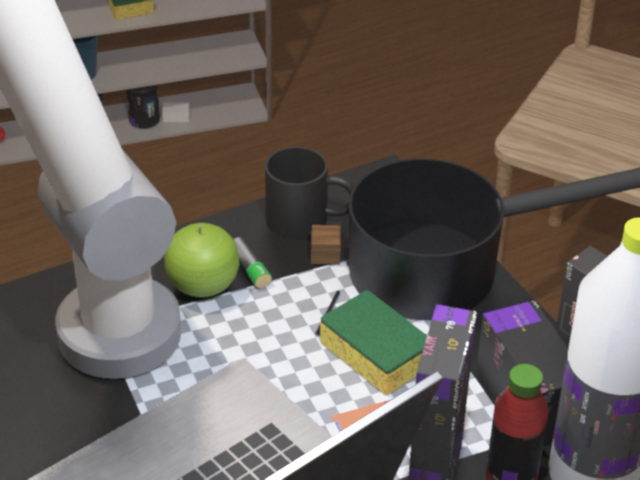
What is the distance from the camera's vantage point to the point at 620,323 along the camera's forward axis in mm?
1243

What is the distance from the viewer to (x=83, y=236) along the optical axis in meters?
1.38

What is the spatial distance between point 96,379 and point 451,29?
2.45 metres

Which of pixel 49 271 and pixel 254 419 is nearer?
pixel 254 419

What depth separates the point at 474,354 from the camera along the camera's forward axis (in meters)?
1.55

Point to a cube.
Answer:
[325, 244]

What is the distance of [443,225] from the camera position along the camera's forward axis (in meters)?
1.70

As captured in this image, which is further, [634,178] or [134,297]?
[634,178]

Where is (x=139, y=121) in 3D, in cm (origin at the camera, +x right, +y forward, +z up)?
(-42.5, 341.2, 27.9)

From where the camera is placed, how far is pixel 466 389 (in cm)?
137.2

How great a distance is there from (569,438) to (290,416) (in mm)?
282

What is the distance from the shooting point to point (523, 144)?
8.686ft

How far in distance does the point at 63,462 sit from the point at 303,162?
481mm

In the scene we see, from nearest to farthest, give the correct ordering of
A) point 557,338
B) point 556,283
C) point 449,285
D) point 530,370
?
point 530,370 → point 557,338 → point 449,285 → point 556,283

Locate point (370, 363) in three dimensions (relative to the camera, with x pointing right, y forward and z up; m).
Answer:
(0.052, 1.493, -0.127)

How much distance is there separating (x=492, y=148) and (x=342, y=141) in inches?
13.87

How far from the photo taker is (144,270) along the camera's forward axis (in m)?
1.45

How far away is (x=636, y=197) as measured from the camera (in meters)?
2.54

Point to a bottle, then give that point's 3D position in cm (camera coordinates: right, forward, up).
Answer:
[518, 427], at (18.3, 133.9, -17.3)
